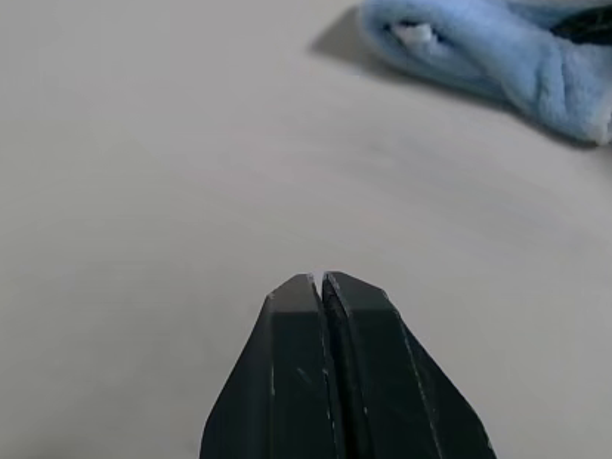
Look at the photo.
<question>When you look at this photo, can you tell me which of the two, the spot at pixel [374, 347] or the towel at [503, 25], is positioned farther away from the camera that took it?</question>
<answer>towel at [503, 25]</answer>
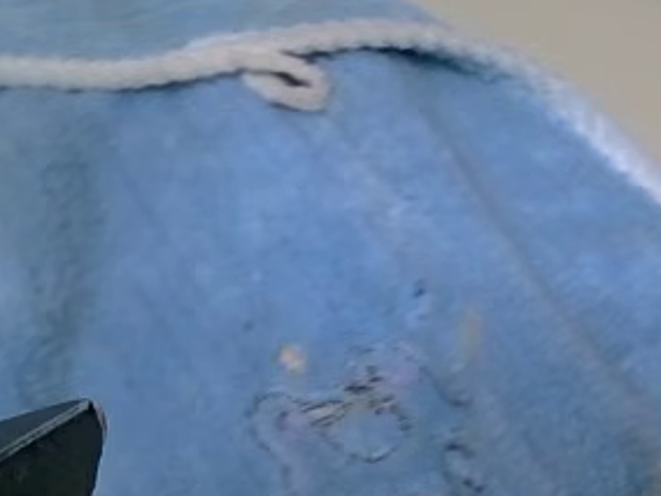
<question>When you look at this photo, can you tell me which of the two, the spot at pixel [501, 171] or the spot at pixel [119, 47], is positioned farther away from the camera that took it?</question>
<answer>spot at pixel [119, 47]</answer>
